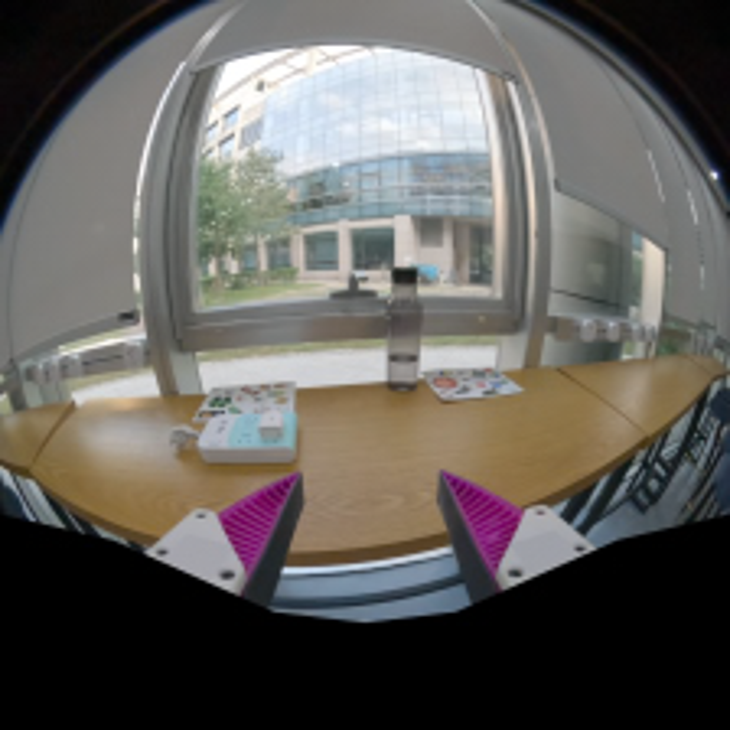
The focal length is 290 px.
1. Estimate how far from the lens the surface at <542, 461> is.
About 358 millimeters
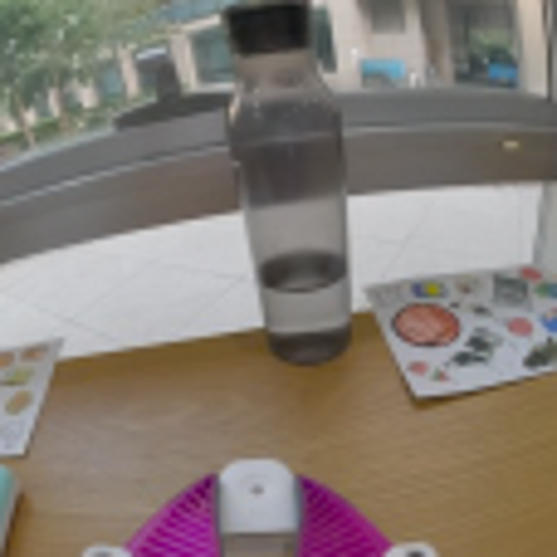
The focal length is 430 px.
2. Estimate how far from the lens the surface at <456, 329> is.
About 328 millimeters
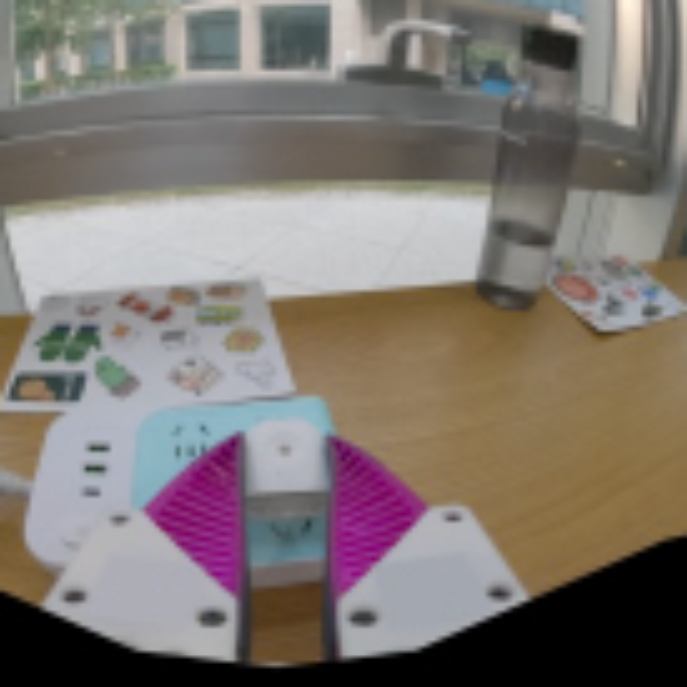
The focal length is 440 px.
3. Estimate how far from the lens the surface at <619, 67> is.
About 454 millimeters
